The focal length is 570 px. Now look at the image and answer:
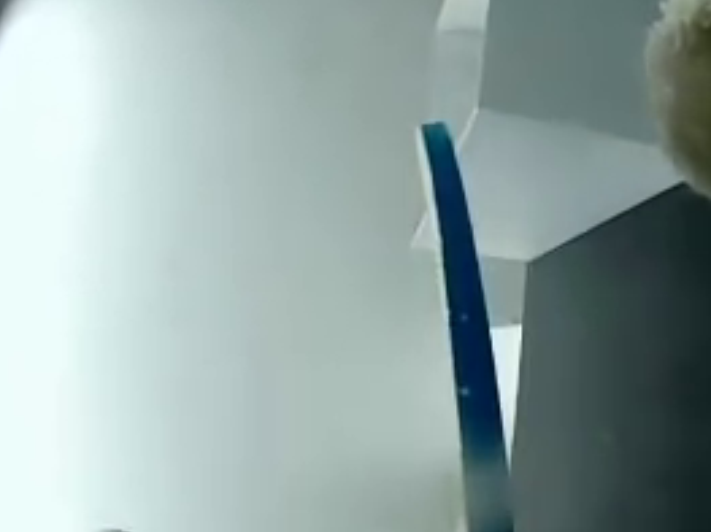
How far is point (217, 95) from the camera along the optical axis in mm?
1507

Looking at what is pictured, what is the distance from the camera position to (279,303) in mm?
1461

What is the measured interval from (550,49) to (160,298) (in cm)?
133.8

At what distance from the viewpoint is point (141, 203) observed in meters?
1.478

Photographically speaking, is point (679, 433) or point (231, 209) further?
point (231, 209)

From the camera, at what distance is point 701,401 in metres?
0.259

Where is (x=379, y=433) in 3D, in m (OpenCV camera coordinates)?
(0.056, 0.428, 1.427)

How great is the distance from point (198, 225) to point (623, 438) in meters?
1.299

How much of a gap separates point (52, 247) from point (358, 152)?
2.915 feet

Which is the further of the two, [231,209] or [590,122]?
[231,209]

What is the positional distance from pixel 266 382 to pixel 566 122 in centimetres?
126.8

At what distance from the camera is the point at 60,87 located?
152.8 centimetres

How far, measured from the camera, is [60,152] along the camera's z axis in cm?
149.6

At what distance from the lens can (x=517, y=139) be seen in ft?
0.975

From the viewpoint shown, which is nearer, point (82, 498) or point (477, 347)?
point (477, 347)

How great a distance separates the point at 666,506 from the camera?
10.77 inches

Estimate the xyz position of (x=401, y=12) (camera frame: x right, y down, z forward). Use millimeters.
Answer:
(89, -724, 1510)
